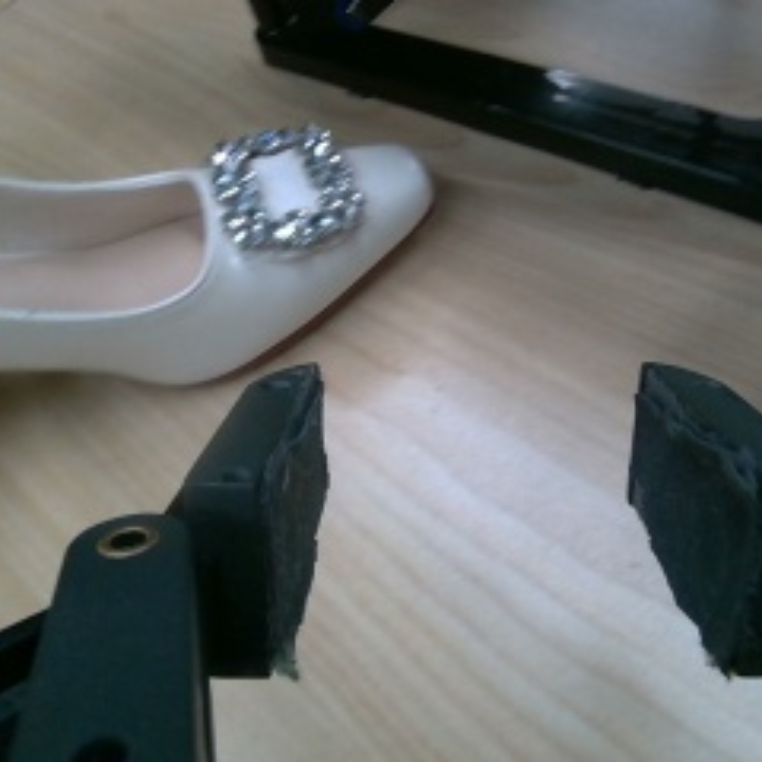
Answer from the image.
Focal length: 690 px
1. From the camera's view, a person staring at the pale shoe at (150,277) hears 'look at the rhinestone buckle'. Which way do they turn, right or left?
right
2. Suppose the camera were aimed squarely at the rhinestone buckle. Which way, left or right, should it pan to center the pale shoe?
left
